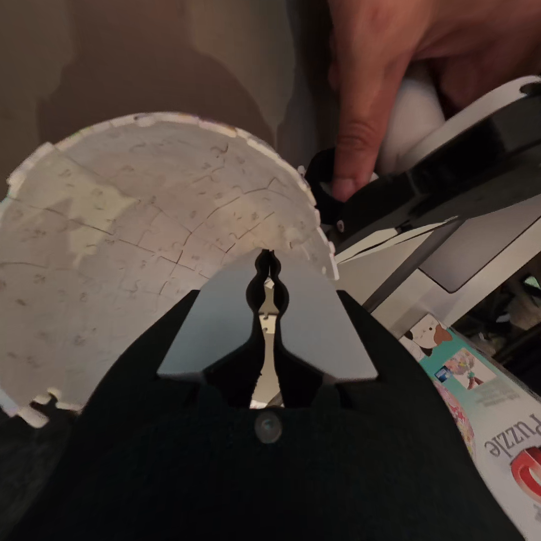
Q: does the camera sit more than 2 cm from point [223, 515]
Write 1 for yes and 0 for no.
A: 1
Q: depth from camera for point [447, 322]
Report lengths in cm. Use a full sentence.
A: The z-distance from the camera to point [447, 322] is 33.1 cm.
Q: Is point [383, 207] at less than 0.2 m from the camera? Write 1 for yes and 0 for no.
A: 1
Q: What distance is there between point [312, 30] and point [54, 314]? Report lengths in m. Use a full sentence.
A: The vector from point [312, 30] to point [54, 314] has a length of 0.189 m.
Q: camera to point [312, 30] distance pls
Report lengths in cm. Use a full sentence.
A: Measured from the camera, point [312, 30] is 12.5 cm away.
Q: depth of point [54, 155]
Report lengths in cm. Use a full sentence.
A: In this image, the depth of point [54, 155] is roughly 6.6 cm.
